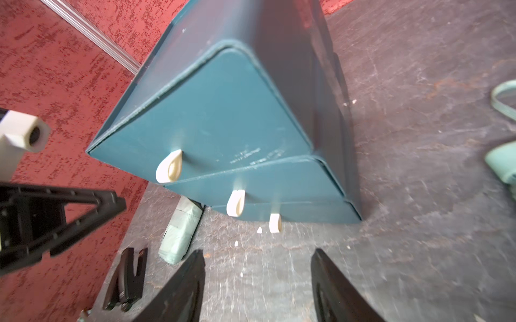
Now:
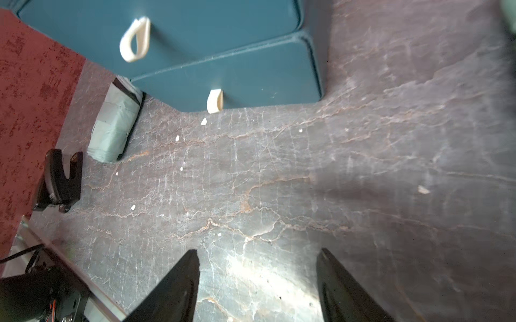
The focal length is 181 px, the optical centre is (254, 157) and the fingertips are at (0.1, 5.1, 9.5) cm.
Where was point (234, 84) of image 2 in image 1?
[289, 210]
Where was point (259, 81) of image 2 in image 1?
[311, 213]
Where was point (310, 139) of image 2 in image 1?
[359, 256]
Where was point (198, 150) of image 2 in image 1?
[256, 257]
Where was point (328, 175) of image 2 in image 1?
[383, 294]
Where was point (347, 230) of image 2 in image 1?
out of view
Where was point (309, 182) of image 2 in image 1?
[366, 300]
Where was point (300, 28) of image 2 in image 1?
[344, 198]
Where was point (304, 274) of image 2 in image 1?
out of view
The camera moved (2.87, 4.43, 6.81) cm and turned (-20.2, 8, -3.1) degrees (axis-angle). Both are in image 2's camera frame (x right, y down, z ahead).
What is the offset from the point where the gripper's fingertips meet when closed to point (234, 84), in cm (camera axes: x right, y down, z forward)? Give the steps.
In image 1: (289, 210)
Lens distortion: small, but non-square pixels can throw off triangulation
Depth by eye: about 15.9 cm
Right of the camera: about -1.8 cm
Down from the camera: about -6.0 cm
Offset = (right, down, depth) - fingertips = (-1.8, -6.0, 15.9) - (0.1, 5.1, 9.5) = (-1.9, -11.1, 6.4) cm
Is that point where the fingertips would close? no
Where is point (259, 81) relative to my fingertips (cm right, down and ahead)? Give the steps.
In image 1: (311, 213)
Lens distortion: small, but non-square pixels can throw off triangulation
Depth by eye: about 14.9 cm
Right of the camera: about 0.4 cm
Down from the camera: about -5.8 cm
Offset = (right, down, depth) - fingertips = (0.4, -5.8, 14.9) - (0.1, 5.1, 9.5) = (0.3, -10.9, 5.4) cm
Is that point where the fingertips would close? no
